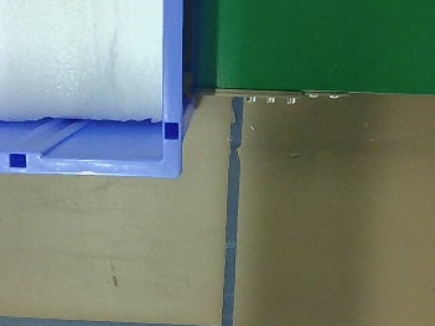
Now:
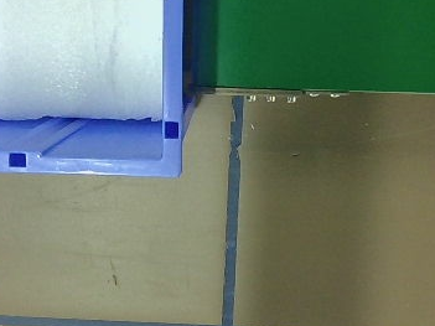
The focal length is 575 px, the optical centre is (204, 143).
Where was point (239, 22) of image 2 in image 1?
[239, 24]
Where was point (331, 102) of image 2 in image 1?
[330, 103]
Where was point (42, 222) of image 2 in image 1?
[42, 223]
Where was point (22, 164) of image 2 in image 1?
[23, 164]
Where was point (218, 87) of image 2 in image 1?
[218, 88]
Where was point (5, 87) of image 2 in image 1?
[6, 88]
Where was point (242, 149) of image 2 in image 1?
[242, 150]
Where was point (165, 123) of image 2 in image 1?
[165, 124]
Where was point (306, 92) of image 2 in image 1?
[306, 93]
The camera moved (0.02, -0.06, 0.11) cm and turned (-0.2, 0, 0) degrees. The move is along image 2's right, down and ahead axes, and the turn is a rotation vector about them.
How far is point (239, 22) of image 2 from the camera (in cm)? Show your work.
In image 1: (239, 24)
Lens distortion: small
Corrected for the turn = (239, 24) rotated by (0.2, 0, 0) degrees = (239, 22)
Disparity in x = 239 − 239 = 0 px, too small to triangulate
Estimated depth ≈ 39.5 cm
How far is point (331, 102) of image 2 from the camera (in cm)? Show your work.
In image 1: (330, 103)
Lens distortion: small
Corrected for the turn = (330, 103) rotated by (0.2, 0, 0) degrees = (330, 101)
Disparity in x = 330 − 331 = -1 px, too small to triangulate
Estimated depth ≈ 48.0 cm
